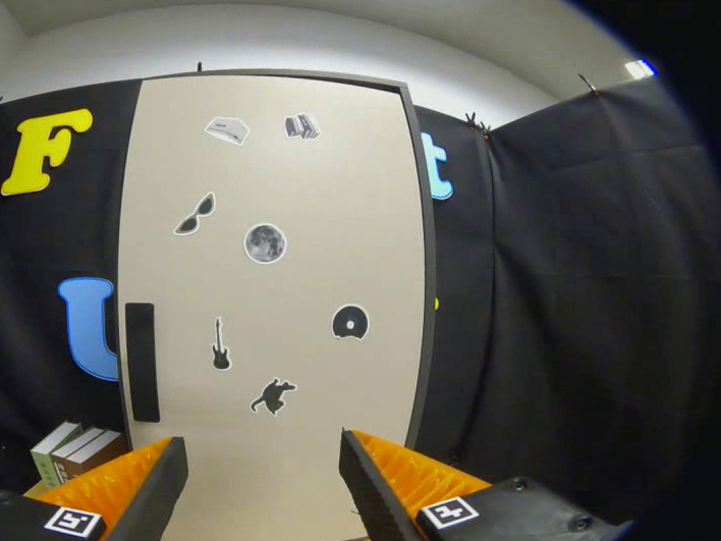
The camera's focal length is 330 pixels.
what depth is the cabinet door at (270, 307) at Answer: 34.1 centimetres
Tell me the distance from the viewpoint to point (59, 512). Answer: 3.6 centimetres
Compared with point (478, 444), is point (270, 272) closer to the camera? Answer: yes
depth from camera for point (475, 166) Answer: 128.9 centimetres
